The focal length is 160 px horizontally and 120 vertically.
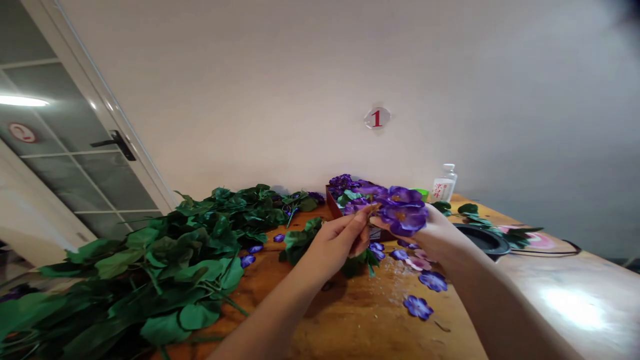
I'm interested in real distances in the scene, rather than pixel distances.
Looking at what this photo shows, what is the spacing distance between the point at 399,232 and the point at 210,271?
38.0 centimetres

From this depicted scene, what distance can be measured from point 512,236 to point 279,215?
2.323 ft

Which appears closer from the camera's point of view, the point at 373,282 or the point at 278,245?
the point at 373,282

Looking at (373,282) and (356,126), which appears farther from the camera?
(356,126)

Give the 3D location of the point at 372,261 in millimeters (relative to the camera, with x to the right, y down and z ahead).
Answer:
(99, 198, 290)

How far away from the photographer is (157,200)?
33.34 inches

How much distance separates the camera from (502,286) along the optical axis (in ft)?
0.487

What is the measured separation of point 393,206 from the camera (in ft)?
0.527

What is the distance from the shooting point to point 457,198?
2.268 feet

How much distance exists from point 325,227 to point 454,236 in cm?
13.6

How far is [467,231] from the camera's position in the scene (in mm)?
378

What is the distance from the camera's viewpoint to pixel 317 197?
0.705 meters

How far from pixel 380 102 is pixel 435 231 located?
63.0 centimetres

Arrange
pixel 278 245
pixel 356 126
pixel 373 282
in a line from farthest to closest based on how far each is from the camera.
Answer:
pixel 356 126 > pixel 278 245 > pixel 373 282

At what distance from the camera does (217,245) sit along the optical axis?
375 mm

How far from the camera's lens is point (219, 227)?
0.428 meters

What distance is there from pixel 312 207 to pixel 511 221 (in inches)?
27.10

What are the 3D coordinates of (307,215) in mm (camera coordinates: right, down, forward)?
(-51, 194, 652)

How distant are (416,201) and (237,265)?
0.438 m

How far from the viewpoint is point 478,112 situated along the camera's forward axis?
600mm

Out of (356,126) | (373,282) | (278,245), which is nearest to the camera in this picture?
(373,282)

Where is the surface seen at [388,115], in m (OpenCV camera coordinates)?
(0.268, -0.333, 0.603)
